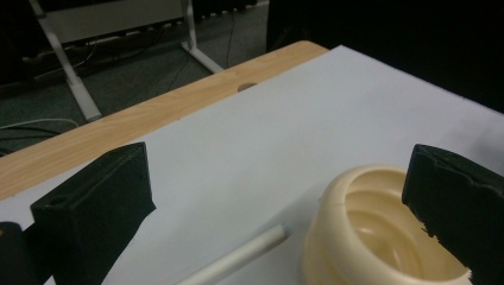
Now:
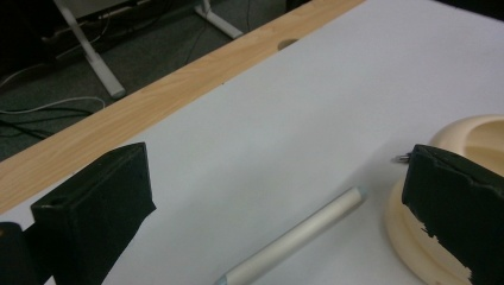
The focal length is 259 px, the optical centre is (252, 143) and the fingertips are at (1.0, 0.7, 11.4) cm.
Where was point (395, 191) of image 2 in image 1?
[310, 230]
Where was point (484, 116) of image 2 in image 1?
[374, 165]
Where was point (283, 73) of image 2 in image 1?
[236, 113]
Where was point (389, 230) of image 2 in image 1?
[302, 267]
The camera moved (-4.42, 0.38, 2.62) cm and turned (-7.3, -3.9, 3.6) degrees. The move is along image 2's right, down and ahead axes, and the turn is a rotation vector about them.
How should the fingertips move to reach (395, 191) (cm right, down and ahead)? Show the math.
Same point in image 1: (310, 230)
Lens distortion: small
With the camera's turn undone = (310, 230) rotated by (7.3, 3.9, -3.6) degrees = (331, 192)
Shift in x = 331 − 395 = -64 px
Pixels from centre = 331 − 252 = 79 px
Depth = (focal length × move right − pixels from centre × move ahead) / shift = (259 × (-4.42) − 79 × 2.62) / (-64) = (-1144.78 − 206.98) / (-64) = -1351.76 / (-64) = 21.1 cm
Right of the camera ≈ 11.8 cm
Down from the camera ≈ 4.0 cm
Offset = (right, down, depth) − fingertips = (11.8, 4.0, 21.1) − (1.0, 0.7, 11.4) = (10.8, 3.3, 9.7) cm
Between the fingers? no
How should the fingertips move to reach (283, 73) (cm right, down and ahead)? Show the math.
Same point in image 1: (236, 113)
Lens distortion: small
With the camera's turn undone = (236, 113) rotated by (7.3, 3.9, -3.6) degrees = (251, 80)
Shift in x = 251 − 283 = -32 px
Pixels from centre = 251 − 252 = -1 px
Depth = (focal length × move right − pixels from centre × move ahead) / shift = (259 × (-4.42) − (-1) × 2.62) / (-32) = (-1144.78 − (-2.62)) / (-32) = -1142.16 / (-32) = 35.7 cm
Right of the camera = (x − centre x) × depth / focal length = (283 − 252) × 35.7 / 259 = 4.3 cm
Down from the camera = (y − centre y) × depth / focal length = (73 − 143) × 35.7 / 259 = -9.6 cm
Offset = (right, down, depth) − fingertips = (4.3, -9.6, 35.7) − (1.0, 0.7, 11.4) = (3.3, -10.3, 24.3) cm
Between the fingers? no
